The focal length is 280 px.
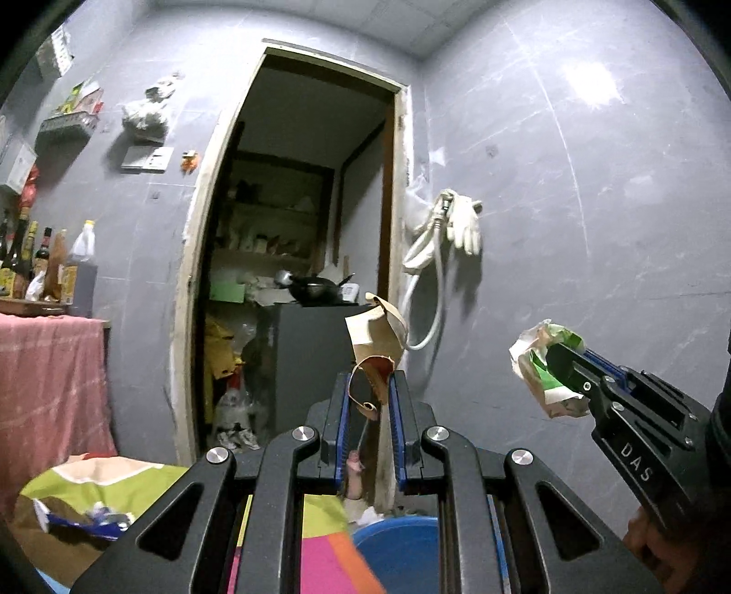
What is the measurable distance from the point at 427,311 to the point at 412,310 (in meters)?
0.054

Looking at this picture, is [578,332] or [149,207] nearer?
[578,332]

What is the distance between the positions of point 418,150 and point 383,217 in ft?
1.138

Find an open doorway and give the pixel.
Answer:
(297, 274)

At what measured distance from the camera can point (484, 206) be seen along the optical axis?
2.643 ft

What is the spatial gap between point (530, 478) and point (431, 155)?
1.244 meters

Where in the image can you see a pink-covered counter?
(46, 379)

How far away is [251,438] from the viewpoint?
1.380m

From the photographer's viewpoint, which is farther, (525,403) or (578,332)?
(525,403)

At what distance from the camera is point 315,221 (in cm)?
216.6

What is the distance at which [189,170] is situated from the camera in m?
0.648

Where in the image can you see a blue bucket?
(398, 548)

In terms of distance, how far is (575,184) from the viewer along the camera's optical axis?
51.4 cm

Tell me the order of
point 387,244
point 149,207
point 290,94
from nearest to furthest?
point 149,207 → point 387,244 → point 290,94

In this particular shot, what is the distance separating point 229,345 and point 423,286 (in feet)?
4.104

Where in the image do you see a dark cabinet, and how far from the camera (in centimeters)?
(306,361), 118.3 centimeters

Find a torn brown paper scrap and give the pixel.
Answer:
(377,336)

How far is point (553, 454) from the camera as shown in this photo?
0.508 m

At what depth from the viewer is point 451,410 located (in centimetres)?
86.4

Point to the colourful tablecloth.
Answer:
(110,480)

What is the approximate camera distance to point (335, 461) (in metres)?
0.070

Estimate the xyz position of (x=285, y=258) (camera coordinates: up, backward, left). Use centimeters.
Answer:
(37.4, -205.7, 62.4)

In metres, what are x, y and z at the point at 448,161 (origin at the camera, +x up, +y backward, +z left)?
(0.576, -0.963, -0.320)
